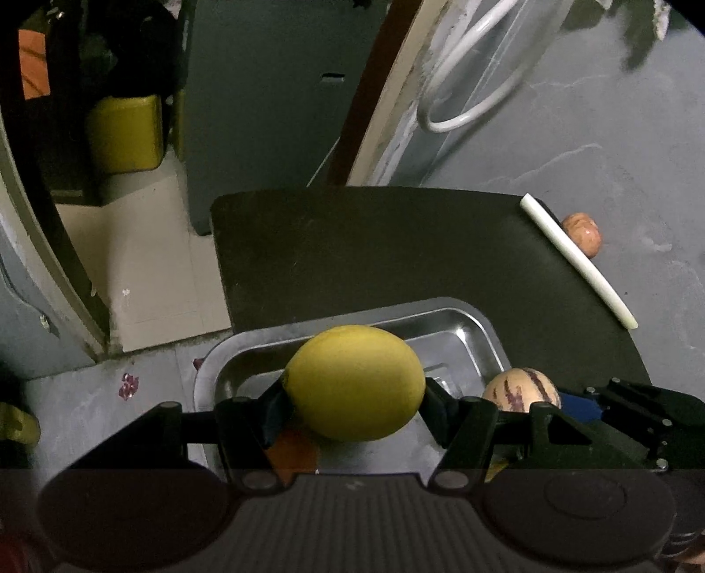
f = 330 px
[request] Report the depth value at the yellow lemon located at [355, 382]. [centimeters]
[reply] around 12.5 cm
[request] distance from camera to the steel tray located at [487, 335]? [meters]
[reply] around 0.227 m
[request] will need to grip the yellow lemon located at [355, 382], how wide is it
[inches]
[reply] around 2.2 in
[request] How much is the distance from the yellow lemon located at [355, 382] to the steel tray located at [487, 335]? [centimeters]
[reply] around 14.1 cm
